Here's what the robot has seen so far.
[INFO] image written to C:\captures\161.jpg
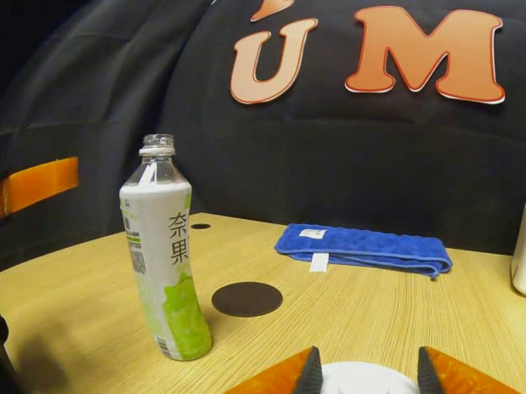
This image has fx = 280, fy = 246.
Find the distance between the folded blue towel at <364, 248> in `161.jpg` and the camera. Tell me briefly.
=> Roughly 48.7 cm.
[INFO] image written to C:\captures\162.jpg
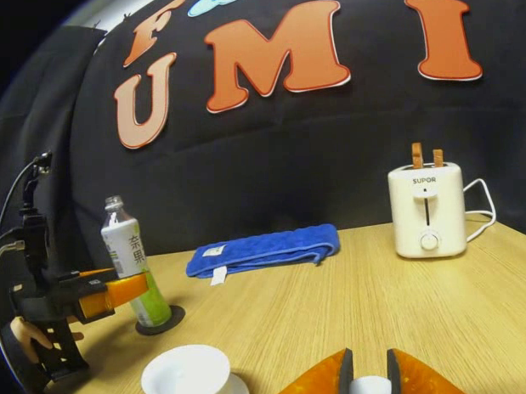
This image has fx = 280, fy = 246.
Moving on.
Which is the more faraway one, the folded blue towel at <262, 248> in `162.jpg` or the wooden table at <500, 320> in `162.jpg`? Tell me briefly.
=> The farther one is the folded blue towel.
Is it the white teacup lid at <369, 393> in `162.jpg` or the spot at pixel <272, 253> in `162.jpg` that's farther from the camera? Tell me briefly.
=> I think the spot at pixel <272, 253> in `162.jpg`.
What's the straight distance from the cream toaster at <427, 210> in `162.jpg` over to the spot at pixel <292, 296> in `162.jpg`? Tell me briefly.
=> It's about 25.8 cm.
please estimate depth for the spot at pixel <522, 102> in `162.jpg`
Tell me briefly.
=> 40.7 cm, roughly.
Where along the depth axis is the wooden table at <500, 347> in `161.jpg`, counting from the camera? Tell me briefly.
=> Looks like 16.3 cm.
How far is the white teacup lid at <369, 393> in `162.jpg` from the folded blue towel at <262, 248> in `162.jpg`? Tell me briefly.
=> 51.8 cm
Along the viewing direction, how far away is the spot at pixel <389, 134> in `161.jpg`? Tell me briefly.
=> I'd estimate 58.5 cm.
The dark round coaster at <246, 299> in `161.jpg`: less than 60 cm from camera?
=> yes
